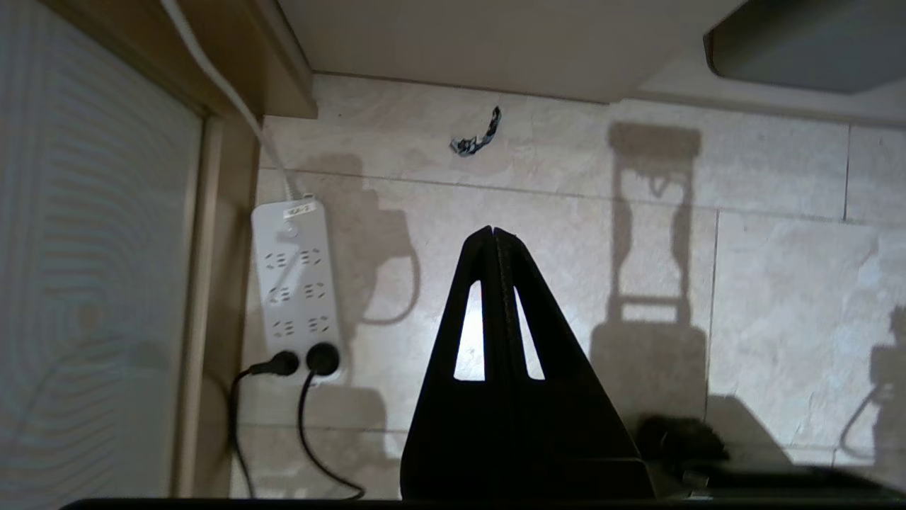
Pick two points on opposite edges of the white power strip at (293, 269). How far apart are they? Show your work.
Actual size ≈ 17.6 cm
Edge pixels: (285, 202), (305, 353)
Size in pixels = sqrt((305 - 285)^2 + (353 - 202)^2) = 152 px
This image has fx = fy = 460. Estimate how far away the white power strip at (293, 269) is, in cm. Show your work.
Depth = focal length * actual size / size in pixels = 460 * 17.6 / 152 = 53.3 cm
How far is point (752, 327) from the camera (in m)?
0.62
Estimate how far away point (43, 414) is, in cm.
28.5
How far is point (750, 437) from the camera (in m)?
0.62
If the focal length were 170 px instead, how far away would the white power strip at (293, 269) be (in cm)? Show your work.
Depth = focal length * actual size / size in pixels = 170 * 17.6 / 152 = 19.7 cm
